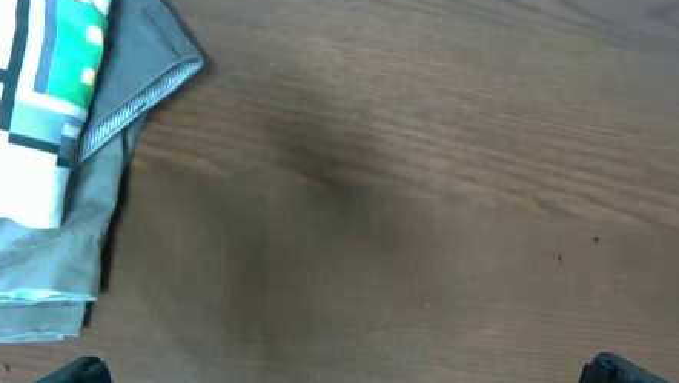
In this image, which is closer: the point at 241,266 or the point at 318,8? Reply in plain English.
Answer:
Of the point at 241,266 and the point at 318,8, the one in front from the camera's view is the point at 241,266.
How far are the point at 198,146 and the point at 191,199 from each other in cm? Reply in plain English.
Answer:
The vector from the point at 198,146 to the point at 191,199 has a length of 4.3 cm.
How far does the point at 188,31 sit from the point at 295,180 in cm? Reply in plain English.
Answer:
Going straight from the point at 295,180 to the point at 188,31 covers 16.1 cm.
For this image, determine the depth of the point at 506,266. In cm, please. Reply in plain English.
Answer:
Looking through the camera, the point at 506,266 is about 37.3 cm away.
